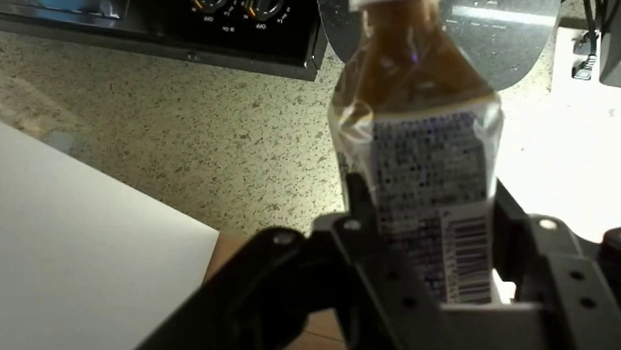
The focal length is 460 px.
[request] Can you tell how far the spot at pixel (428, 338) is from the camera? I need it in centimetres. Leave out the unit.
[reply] 7.7
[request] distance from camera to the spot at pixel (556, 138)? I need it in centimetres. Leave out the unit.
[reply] 66.5
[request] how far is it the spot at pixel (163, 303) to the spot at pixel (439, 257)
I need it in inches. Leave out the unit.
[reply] 8.4
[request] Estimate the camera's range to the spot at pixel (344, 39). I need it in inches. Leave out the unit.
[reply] 22.2
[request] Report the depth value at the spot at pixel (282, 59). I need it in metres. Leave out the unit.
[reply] 0.601
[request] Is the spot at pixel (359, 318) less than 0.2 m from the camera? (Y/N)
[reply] Y
